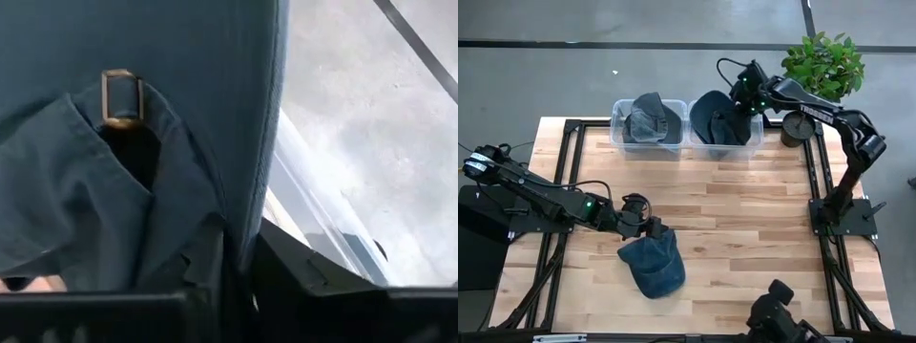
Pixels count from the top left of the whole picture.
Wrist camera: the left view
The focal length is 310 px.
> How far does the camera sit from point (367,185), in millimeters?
1280 millimeters
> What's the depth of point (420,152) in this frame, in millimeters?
1363 millimeters
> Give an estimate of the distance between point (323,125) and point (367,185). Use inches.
11.8 inches
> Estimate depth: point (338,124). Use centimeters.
131.3 centimeters
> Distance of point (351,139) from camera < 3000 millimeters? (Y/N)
Y
